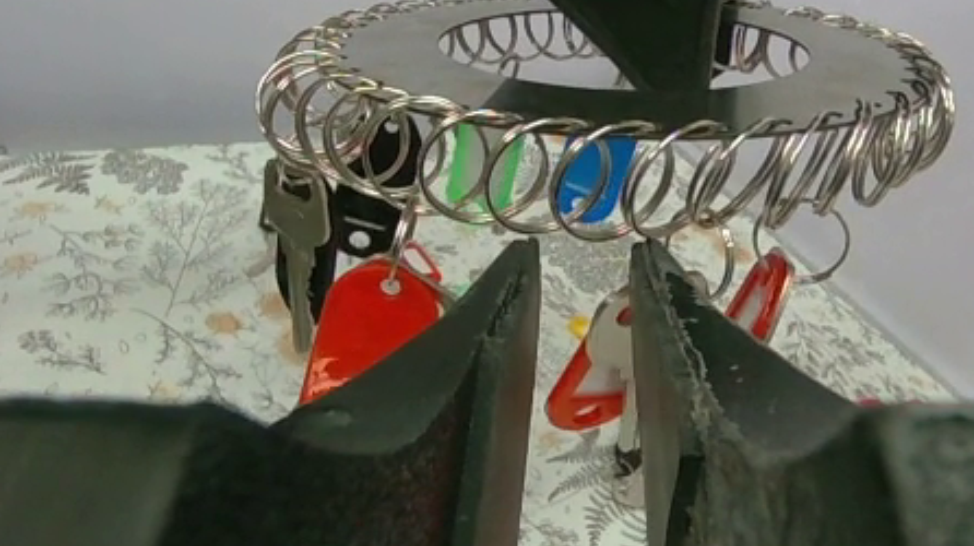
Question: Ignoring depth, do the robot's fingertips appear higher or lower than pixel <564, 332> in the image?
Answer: The robot's fingertips are higher in the image.

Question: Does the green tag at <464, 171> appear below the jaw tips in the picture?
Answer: No.

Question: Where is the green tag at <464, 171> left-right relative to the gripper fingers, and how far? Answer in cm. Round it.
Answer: Best guess: 2 cm left.

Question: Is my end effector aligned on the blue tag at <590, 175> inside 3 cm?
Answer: yes

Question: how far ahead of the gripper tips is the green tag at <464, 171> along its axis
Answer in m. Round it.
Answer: It's 0.01 m.

